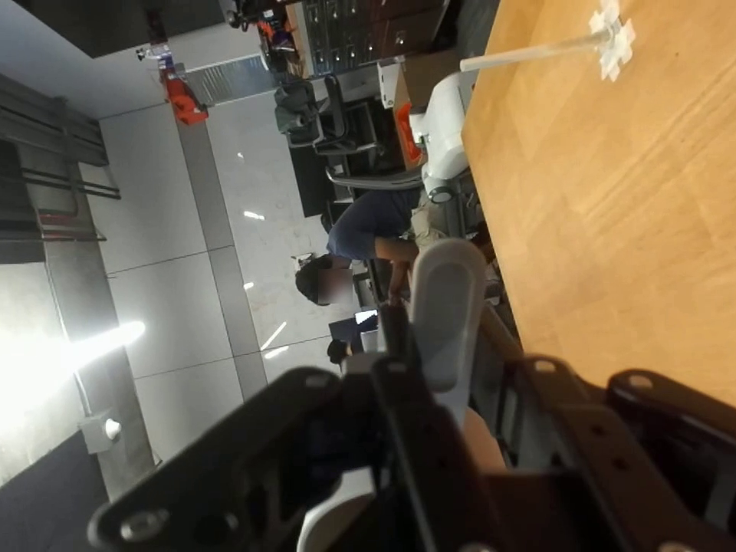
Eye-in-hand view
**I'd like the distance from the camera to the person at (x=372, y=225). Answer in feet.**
9.1 ft

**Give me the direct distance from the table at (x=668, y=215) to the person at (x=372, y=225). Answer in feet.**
8.0 ft

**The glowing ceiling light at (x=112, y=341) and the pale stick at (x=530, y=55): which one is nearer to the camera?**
the pale stick

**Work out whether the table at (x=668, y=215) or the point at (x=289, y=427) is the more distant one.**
the table at (x=668, y=215)

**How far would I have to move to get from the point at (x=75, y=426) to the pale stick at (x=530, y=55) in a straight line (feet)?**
17.7 ft

